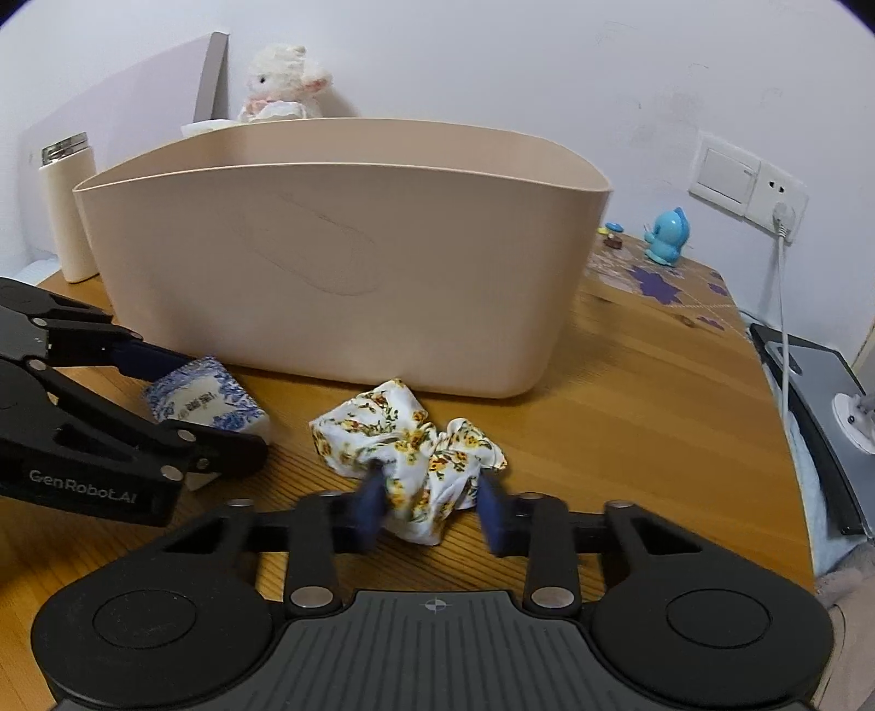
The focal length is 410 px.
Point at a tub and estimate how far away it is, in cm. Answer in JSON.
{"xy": [339, 274], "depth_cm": 15.2}
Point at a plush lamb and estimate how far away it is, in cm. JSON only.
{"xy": [279, 85], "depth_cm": 40.3}
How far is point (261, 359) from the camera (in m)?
0.19
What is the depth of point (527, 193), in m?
0.12
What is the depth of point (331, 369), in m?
0.19
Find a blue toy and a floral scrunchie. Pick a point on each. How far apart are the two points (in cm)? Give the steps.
Blue toy: at (665, 235), depth: about 38.4 cm
Floral scrunchie: at (408, 454), depth: about 13.5 cm
Offset in the image plane: about 32.3 cm
Depth offset = 38.4 - 13.5 = 24.9 cm
Total distance = sqrt(offset in the image plane^2 + depth offset^2) = sqrt(32.3^2 + 24.9^2) = 40.8 cm
